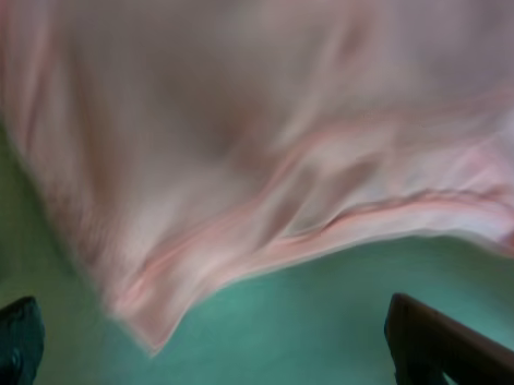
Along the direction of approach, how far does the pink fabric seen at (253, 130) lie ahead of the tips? The remaining forward travel before the fingers are even with the pink fabric is 3.7 cm.
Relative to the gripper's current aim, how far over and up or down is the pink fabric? In the wrist camera view, aligning the jaws with the pink fabric takes a move of 1.2 cm right and 4.0 cm up.
